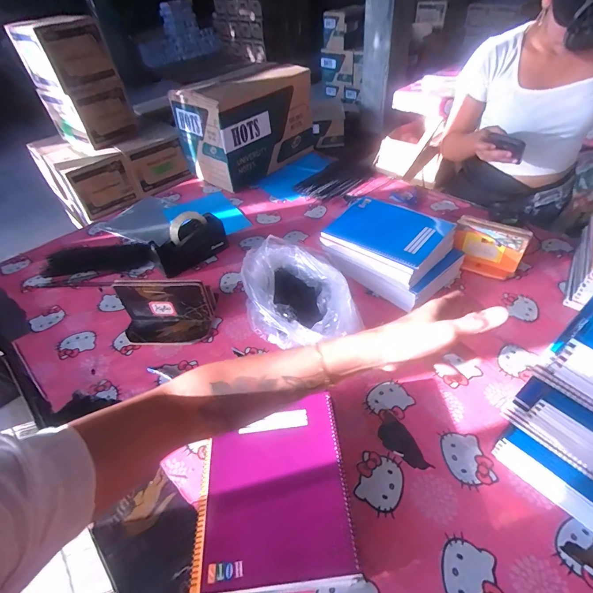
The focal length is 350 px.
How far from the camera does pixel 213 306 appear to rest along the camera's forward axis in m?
0.820

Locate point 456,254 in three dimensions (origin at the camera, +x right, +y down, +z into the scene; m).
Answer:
(0.390, -0.103, 0.854)

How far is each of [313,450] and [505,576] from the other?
292mm

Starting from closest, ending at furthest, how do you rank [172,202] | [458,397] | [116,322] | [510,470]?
[510,470], [458,397], [116,322], [172,202]

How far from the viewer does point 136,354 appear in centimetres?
78.2

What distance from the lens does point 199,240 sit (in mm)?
975

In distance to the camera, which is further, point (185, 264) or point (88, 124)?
point (88, 124)

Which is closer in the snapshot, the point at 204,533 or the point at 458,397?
the point at 204,533

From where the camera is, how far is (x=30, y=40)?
5.826 feet

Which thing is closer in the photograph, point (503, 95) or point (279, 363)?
point (279, 363)

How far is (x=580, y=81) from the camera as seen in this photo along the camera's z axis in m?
0.892

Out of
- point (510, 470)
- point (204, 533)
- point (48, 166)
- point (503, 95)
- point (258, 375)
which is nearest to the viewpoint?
point (258, 375)

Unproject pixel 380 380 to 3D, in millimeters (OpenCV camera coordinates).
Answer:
(162, 162, 681)

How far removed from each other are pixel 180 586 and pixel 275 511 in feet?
0.548

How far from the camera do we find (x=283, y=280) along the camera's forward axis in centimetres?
85.1

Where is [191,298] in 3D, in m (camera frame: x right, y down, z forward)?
(-0.232, 0.005, 0.778)

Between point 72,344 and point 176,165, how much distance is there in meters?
1.902

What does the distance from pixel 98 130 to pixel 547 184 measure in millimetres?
2477

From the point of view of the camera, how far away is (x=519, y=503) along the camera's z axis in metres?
0.520

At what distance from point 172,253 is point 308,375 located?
2.358ft

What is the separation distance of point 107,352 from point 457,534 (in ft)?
2.439

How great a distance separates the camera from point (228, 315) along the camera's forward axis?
0.841 metres

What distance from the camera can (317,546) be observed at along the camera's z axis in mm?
449
